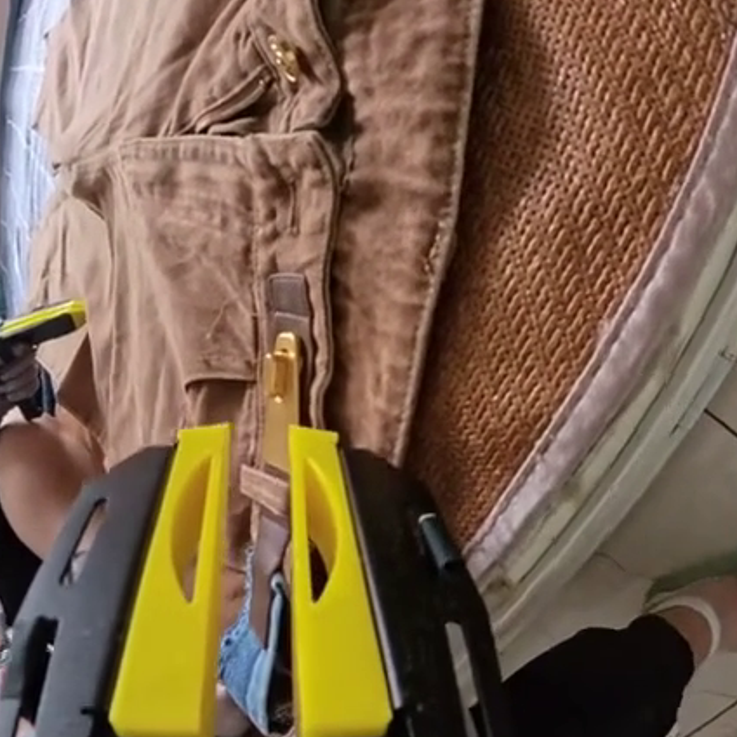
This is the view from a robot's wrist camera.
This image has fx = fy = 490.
Report the depth value at point [485, 44]. Round it.
=> 19 cm
From where this photo was taken, how far away is point [531, 313]? Round it.
=> 20 cm
Point [431, 357] and point [690, 298]: which one is nearer to the camera?
=> point [690, 298]
i need the depth for point [129, 360]
Round it.
=> 50 cm
From where this photo was taken, how far away is point [584, 442]? Round it.
=> 19 cm
Give me the range from the camera to point [485, 89]. Round it.
=> 19 cm
Distance from point [485, 89] to point [584, 442]? Round it.
=> 15 cm
